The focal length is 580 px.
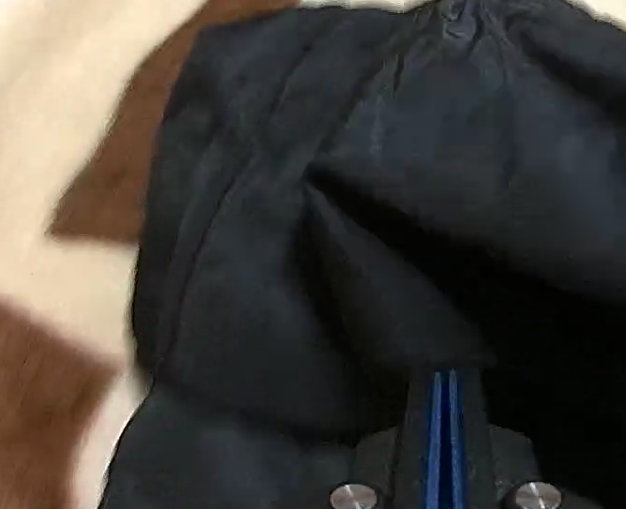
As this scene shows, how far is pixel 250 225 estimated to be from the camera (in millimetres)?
170

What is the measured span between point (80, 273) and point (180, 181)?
6.1 centimetres

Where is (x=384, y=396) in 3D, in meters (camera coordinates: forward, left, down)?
(0.152, -0.018, 0.039)

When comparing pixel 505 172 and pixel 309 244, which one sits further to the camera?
pixel 309 244

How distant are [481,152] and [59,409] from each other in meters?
0.160

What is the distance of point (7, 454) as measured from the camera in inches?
6.70

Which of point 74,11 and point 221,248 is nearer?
point 221,248

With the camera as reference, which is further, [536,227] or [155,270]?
[155,270]

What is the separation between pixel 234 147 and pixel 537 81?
3.81 inches

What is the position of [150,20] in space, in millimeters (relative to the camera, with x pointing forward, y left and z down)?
(286, 93, -123)

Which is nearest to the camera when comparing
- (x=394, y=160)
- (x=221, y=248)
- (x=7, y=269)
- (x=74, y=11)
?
(x=394, y=160)

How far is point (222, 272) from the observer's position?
0.547 feet

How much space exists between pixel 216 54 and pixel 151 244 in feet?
0.254

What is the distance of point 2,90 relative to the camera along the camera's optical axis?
0.795 feet

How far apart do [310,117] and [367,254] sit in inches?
2.25

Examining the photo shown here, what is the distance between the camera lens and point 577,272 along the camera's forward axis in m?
0.114

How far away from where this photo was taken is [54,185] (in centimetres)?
22.9

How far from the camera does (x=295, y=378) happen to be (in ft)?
0.521

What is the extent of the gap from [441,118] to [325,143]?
0.116ft

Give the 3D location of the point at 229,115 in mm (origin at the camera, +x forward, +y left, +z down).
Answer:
(190, 29, -46)

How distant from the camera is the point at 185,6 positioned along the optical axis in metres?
0.295

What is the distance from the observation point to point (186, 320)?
167 mm

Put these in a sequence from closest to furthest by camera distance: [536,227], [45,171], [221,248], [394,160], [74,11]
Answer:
[536,227] → [394,160] → [221,248] → [45,171] → [74,11]
